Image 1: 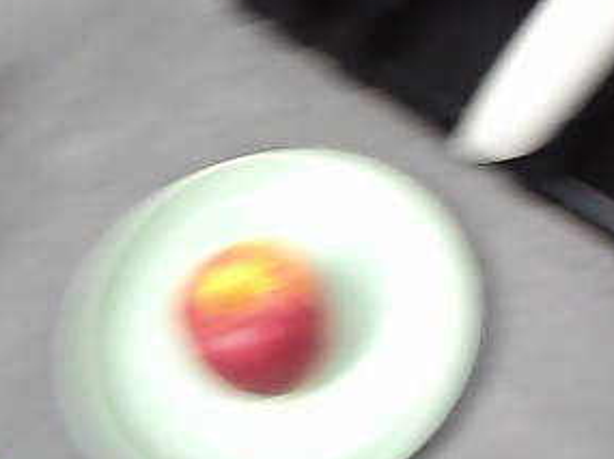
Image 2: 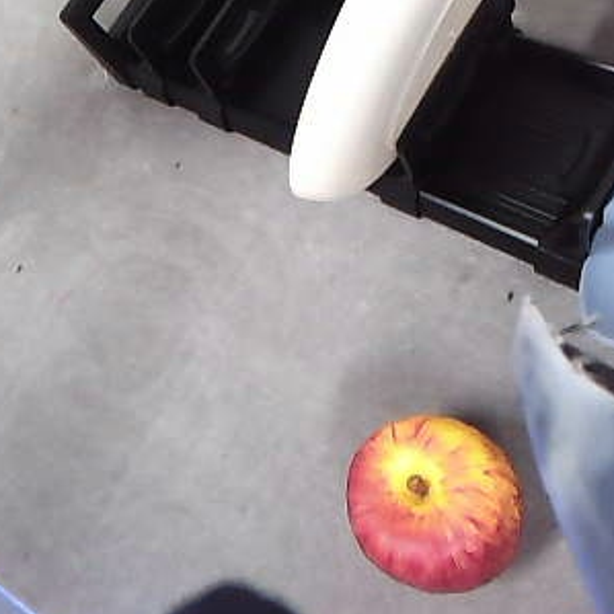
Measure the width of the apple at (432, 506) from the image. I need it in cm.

7.1cm

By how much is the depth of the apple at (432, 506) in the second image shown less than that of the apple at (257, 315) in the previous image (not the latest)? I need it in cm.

6.5cm

